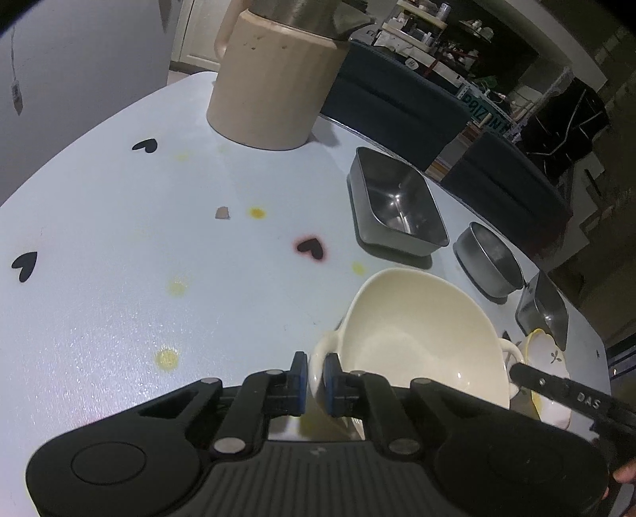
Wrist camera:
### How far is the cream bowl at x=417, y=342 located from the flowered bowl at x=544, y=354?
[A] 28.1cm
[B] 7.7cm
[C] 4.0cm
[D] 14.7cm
A

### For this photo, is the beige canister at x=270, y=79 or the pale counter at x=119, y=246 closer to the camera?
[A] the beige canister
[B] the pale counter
B

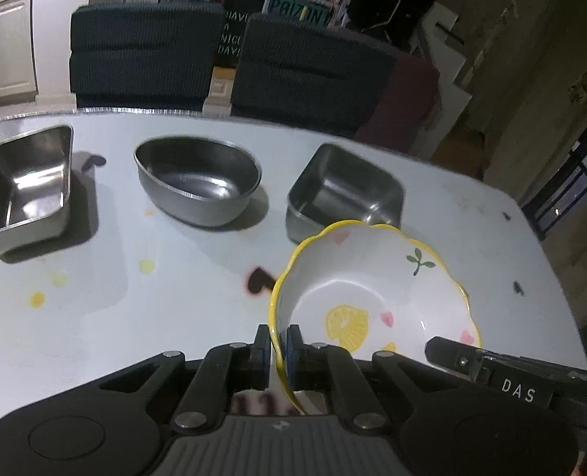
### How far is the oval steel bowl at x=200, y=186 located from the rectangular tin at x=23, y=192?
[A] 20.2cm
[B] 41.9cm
A

